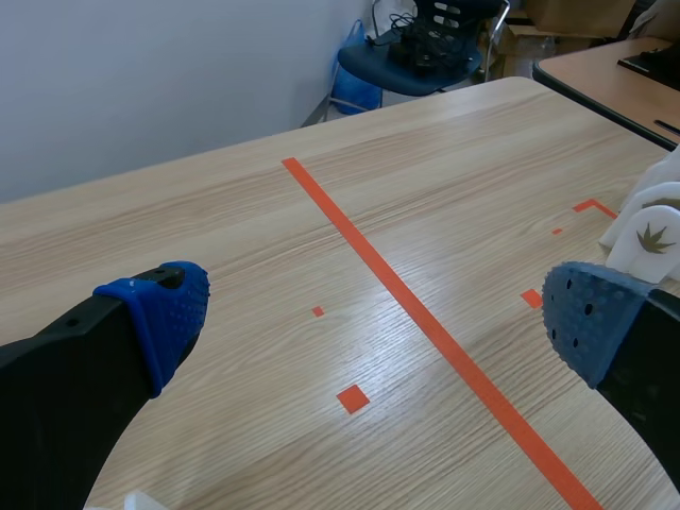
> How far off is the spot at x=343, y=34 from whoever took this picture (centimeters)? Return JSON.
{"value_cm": 183.5}
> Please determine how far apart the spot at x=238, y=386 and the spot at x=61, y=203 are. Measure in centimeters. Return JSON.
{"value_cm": 31.4}
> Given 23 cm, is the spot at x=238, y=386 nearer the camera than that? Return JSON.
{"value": false}
